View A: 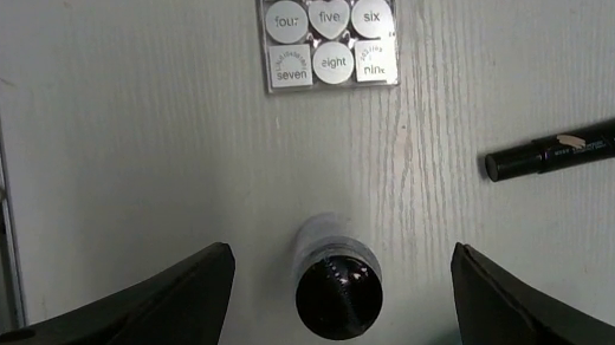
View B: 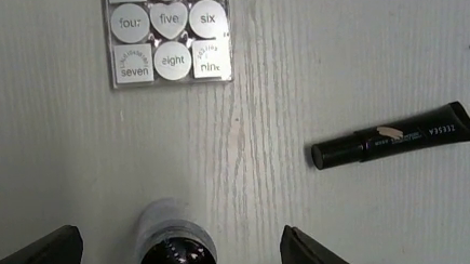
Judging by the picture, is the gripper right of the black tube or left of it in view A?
left
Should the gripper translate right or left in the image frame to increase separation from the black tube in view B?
left
